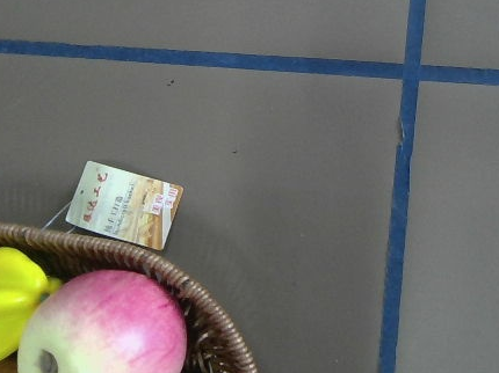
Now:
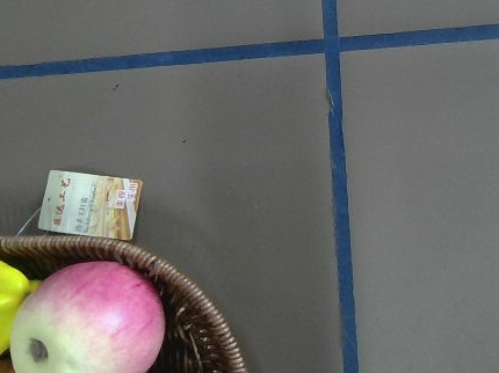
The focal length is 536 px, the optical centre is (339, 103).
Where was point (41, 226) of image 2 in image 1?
[69, 219]
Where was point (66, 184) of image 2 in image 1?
[102, 179]
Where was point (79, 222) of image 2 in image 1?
[110, 223]
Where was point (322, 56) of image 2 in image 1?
[399, 82]
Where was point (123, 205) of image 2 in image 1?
[159, 211]
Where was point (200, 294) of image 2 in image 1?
[230, 327]
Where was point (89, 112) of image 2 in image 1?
[139, 105]
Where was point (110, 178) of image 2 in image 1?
[150, 180]
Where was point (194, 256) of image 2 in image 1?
[226, 279]
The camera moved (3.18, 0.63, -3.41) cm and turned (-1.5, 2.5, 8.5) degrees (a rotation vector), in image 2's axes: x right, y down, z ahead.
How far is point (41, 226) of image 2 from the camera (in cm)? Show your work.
In image 1: (69, 219)
Lens distortion: small
With the camera's turn undone = (69, 219) rotated by (1.5, -2.5, -8.5) degrees = (61, 248)
Disparity in y = 248 - 226 = 22 px
Pixels from centre = 248 - 103 = 145 px
Depth = (focal length * move down - pixels from centre * move ahead) / disparity = (536 * 0.63 - 145 * (-3.41)) / 22 = (337.68 - (-494.45)) / 22 = 832.13 / 22 = 37.8 cm
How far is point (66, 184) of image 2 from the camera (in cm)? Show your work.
In image 1: (102, 179)
Lens distortion: small
With the camera's turn undone = (102, 179) rotated by (1.5, -2.5, -8.5) degrees = (88, 203)
Disparity in x = 88 - 66 = 22 px
Pixels from centre = 88 - 339 = -251 px
Depth = (focal length * move right - pixels from centre * move ahead) / disparity = (536 * 3.18 - (-251) * (-3.41)) / 22 = (1704.48 - 855.91) / 22 = 848.57 / 22 = 38.6 cm
